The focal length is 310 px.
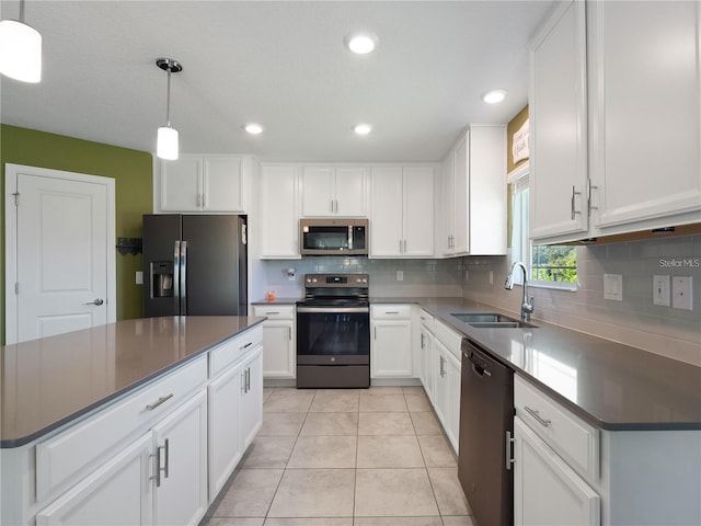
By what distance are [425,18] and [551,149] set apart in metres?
0.82

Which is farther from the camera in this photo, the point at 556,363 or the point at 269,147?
the point at 269,147

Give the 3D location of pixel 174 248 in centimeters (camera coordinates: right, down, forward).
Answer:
(-163, -14, 292)

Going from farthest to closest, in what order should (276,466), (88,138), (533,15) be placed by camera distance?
(88,138) > (276,466) > (533,15)

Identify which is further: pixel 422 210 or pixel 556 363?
pixel 422 210

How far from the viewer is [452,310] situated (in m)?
2.55

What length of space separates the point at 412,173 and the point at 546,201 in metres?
2.16

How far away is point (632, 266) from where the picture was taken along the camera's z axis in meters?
1.38

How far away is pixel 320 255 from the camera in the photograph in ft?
11.6

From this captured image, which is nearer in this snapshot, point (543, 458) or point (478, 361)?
point (543, 458)

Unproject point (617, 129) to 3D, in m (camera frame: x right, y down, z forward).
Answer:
(0.89, -0.45, 1.06)

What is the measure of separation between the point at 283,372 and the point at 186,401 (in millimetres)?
1973

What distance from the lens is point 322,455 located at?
2117 mm

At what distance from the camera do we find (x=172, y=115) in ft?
7.81

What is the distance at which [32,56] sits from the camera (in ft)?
3.50

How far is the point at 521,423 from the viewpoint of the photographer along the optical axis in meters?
1.14

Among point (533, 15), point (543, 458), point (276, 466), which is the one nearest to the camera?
point (543, 458)

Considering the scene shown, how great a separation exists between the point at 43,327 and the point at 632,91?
157 inches

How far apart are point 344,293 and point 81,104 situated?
277cm

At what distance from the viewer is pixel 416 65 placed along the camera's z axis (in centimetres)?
176

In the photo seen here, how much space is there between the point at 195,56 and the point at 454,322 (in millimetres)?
2137

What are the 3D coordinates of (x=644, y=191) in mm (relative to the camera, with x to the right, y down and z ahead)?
(897, -219, 960)

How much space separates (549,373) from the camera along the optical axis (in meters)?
1.07
